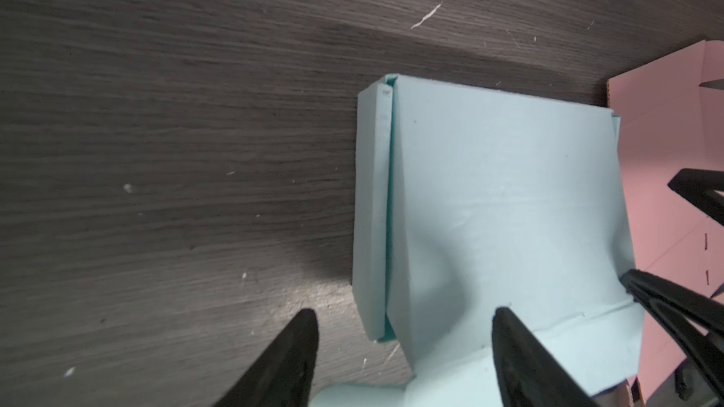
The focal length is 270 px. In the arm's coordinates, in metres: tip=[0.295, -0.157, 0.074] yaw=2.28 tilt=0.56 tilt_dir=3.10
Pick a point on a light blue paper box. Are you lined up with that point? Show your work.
Light blue paper box: pixel (488, 172)
Spot straight below the gripper: (390, 313)
Gap right in the picture ≈ 0.047 m
Gap up in the picture ≈ 0.048 m
Picture right, in the arm's axes = (cos(yaw), sin(yaw)) = (cos(2.28), sin(2.28)) = (-0.651, 0.759)
Picture up, in the arm's axes = (-sin(yaw), cos(yaw)) = (-0.759, -0.651)
Move = gap right * picture right + gap up * picture up = 0.047 * (-0.651, 0.759) + 0.048 * (-0.759, -0.651) = (-0.067, 0.004) m
New position = tip + move = (0.295, -0.157) + (-0.067, 0.004) = (0.228, -0.153) m
Length of the move = sqrt((-0.067)^2 + 0.004^2) = 0.067 m
Lined up (within 0.02 m)? 0.067 >= 0.02, so no
